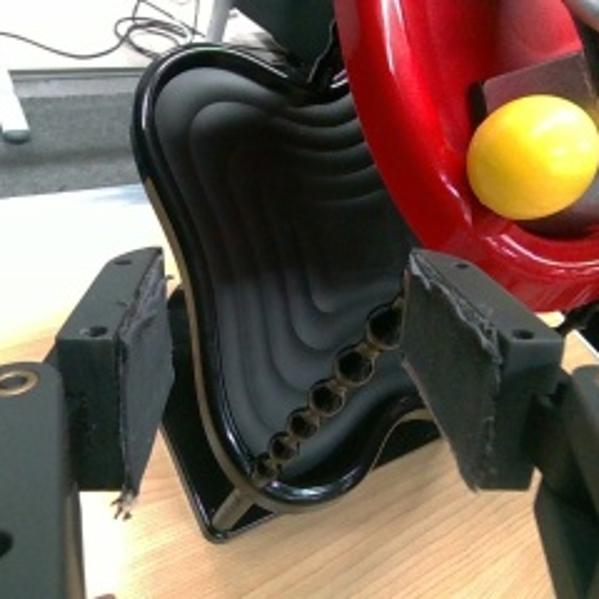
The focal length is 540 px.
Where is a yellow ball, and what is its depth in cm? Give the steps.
Pixel: (532, 160)
Edges: (534, 96), (534, 218)
Span in the image = 218 - 96 = 122 px
Physical span ≈ 3.1 cm
Depth = focal length × physical span / span in the image = 540 × 3.1 / 122 = 13.7 cm
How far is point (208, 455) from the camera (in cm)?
41.8
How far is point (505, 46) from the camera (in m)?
0.19
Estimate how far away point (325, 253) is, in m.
0.39
